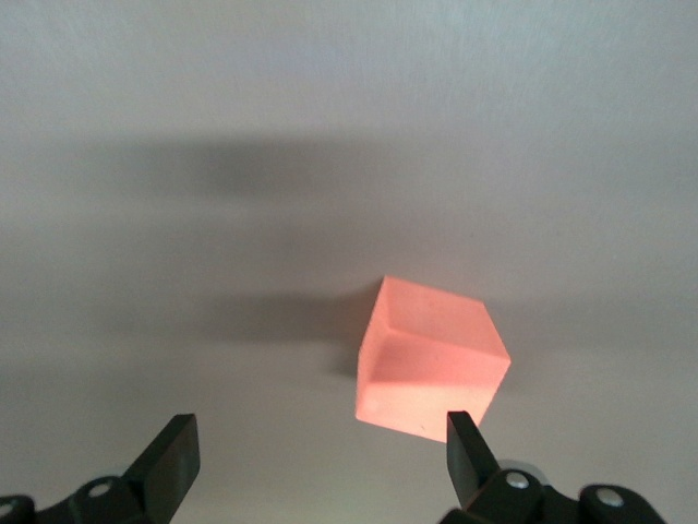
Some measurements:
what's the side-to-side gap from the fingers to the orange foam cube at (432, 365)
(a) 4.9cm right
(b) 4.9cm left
(a)
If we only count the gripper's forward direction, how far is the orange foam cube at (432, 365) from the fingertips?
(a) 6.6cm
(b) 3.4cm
(b)
